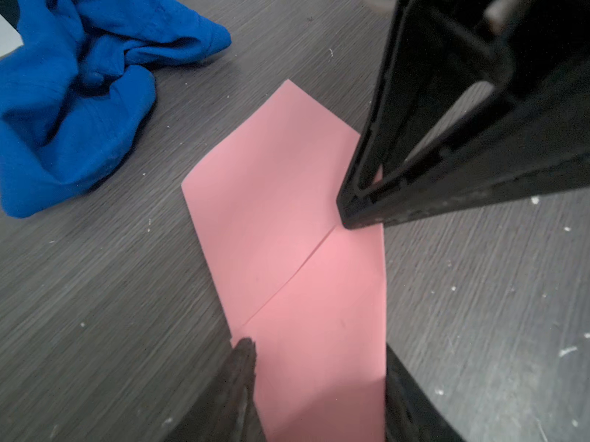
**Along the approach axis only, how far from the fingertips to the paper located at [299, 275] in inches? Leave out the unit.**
0.9

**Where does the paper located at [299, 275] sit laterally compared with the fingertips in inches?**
left 0.1

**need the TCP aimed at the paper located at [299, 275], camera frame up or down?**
up

